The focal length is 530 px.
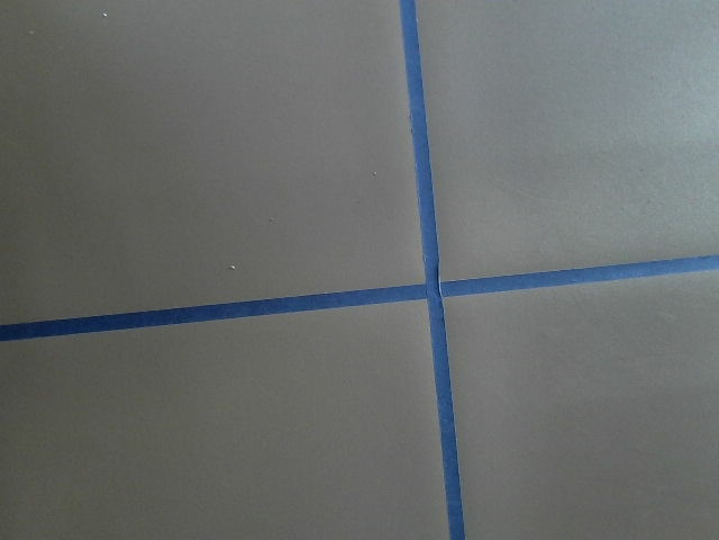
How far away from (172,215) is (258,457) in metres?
0.167

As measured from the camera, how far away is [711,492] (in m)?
0.362

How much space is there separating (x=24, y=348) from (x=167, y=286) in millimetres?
99

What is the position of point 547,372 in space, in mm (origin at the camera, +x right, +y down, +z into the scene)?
(126, 62, 355)

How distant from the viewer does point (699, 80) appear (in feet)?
1.175

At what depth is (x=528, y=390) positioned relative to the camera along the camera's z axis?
0.354 m

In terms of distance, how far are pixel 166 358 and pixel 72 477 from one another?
0.097 meters

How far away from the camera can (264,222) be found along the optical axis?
344mm

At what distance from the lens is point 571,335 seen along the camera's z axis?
35.5 centimetres

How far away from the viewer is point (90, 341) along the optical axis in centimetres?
33.9

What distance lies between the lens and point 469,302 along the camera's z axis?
13.84 inches

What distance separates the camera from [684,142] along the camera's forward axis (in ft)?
1.175

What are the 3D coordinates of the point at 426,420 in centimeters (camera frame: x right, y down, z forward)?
(4.4, 9.3, 35.1)

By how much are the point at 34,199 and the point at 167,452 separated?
0.183 m

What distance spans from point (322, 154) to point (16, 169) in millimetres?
195

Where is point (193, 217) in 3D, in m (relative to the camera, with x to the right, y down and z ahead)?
(-0.107, -0.040, 0.342)

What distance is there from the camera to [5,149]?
1.100ft

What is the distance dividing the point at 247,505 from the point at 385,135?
0.258 meters
